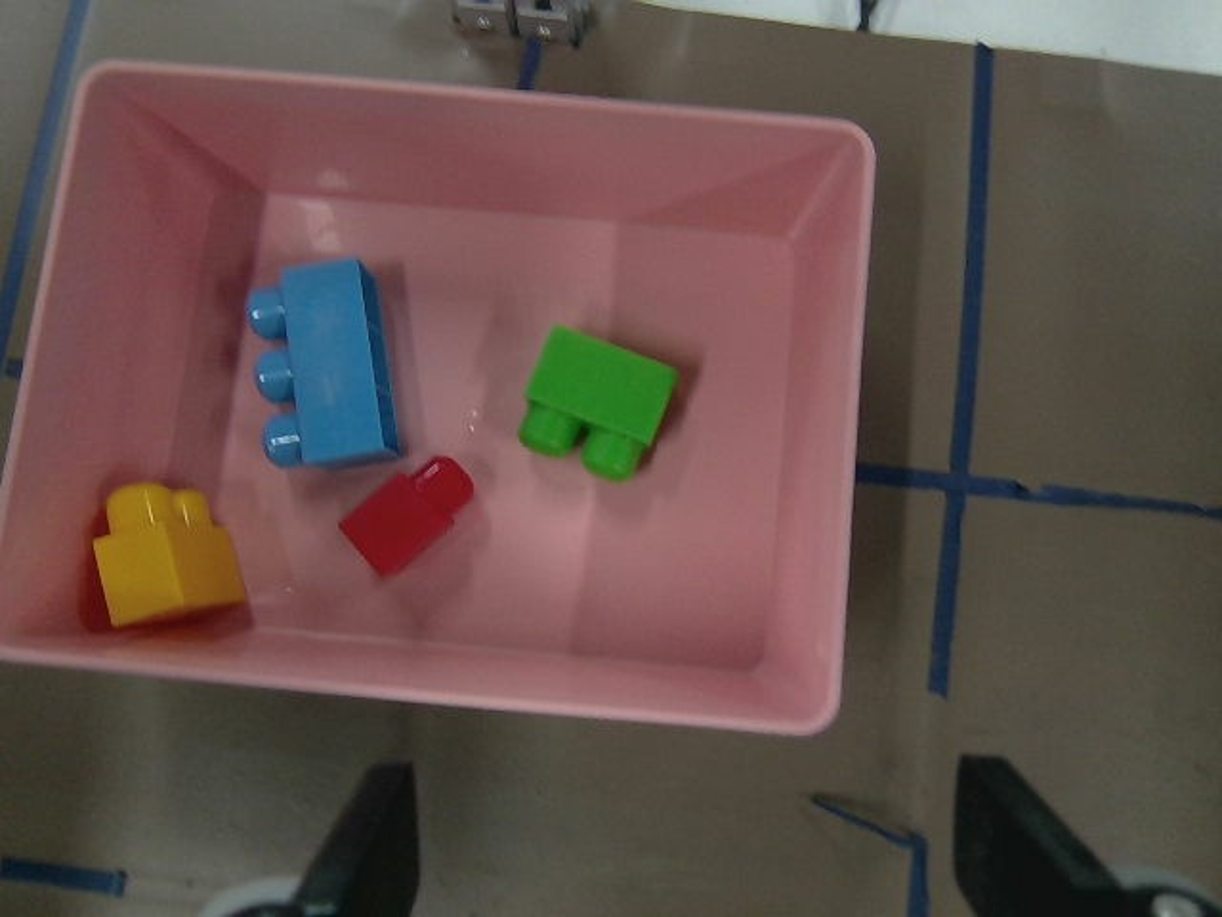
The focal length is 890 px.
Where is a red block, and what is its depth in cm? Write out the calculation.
Position in the image: (405, 514)
Edge pixels: (360, 553), (461, 468)
Apparent size = sqrt((461 - 360)^2 + (553 - 468)^2) = 132 px
Real size: about 5.9 cm
Depth = focal length * real size / apparent size = 890 * 5.9 / 132 = 39.8 cm
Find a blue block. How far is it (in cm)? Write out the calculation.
Position in the image: (333, 371)
Edge pixels: (306, 267), (334, 465)
Apparent size = sqrt((334 - 306)^2 + (465 - 267)^2) = 200 px
Real size: about 9.6 cm
Depth = focal length * real size / apparent size = 890 * 9.6 / 200 = 42.7 cm
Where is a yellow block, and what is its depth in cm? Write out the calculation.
Position in the image: (167, 564)
Edge pixels: (149, 484), (180, 616)
Apparent size = sqrt((180 - 149)^2 + (616 - 484)^2) = 136 px
Real size: about 5.9 cm
Depth = focal length * real size / apparent size = 890 * 5.9 / 136 = 38.6 cm
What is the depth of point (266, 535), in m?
0.434
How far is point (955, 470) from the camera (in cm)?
44.1
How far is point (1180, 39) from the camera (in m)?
0.543
